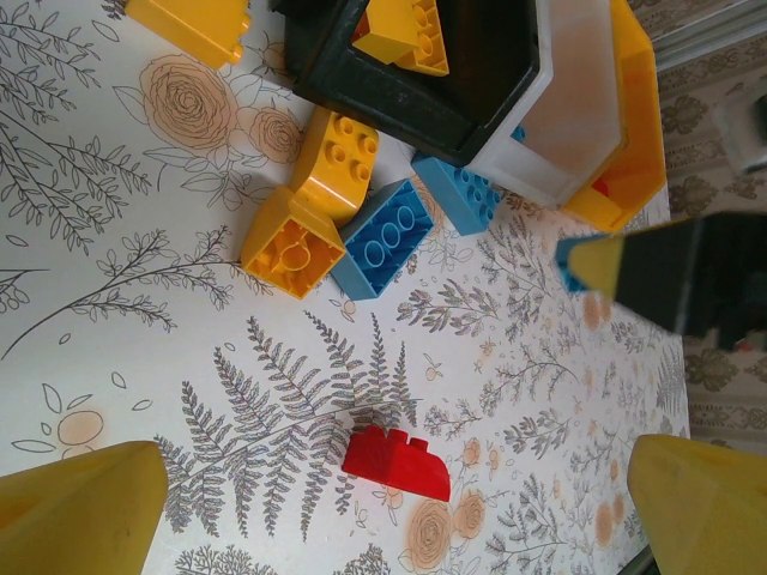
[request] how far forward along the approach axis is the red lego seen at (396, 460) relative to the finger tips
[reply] Estimated 0.086 meters.
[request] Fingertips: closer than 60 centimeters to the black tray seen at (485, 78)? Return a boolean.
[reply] true
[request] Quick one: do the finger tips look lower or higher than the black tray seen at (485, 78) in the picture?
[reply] The finger tips are lower in the picture.
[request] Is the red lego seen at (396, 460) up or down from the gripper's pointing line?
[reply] Move down.
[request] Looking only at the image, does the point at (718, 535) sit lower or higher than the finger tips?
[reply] The point at (718, 535) is lower in the image.
